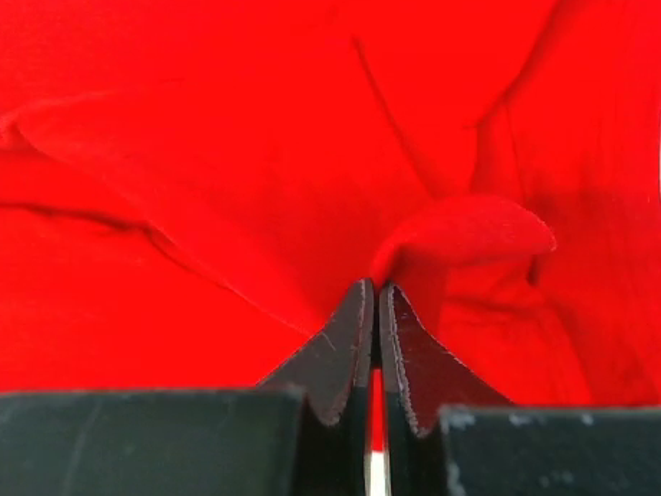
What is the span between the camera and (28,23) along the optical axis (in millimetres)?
281

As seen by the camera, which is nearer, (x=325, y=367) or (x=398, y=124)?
(x=325, y=367)

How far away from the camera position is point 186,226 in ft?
0.86

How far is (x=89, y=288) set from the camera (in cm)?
30.8

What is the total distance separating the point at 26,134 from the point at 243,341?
0.478 feet

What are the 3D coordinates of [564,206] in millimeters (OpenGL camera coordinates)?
(97, 17, -227)

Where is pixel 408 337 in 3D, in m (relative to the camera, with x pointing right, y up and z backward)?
(0.014, -0.016, -0.103)

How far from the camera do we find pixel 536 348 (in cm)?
23.5

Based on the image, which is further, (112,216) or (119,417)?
(112,216)

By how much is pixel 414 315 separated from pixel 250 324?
6.98 inches

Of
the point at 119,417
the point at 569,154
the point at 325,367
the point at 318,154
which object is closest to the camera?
the point at 119,417

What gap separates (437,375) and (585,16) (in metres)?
0.19

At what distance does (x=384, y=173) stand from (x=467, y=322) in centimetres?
7.4

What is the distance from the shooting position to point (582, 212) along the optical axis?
0.739 feet

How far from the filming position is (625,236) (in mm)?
222

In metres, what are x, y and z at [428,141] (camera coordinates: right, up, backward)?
(0.042, 0.045, -0.235)

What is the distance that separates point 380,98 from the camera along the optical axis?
239 millimetres

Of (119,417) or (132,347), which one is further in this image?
(132,347)

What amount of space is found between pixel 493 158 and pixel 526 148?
1.4 centimetres

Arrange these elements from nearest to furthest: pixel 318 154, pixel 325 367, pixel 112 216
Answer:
pixel 325 367 < pixel 318 154 < pixel 112 216

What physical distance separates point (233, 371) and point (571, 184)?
0.599 feet

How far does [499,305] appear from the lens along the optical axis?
0.24m

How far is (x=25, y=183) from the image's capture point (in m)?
0.31
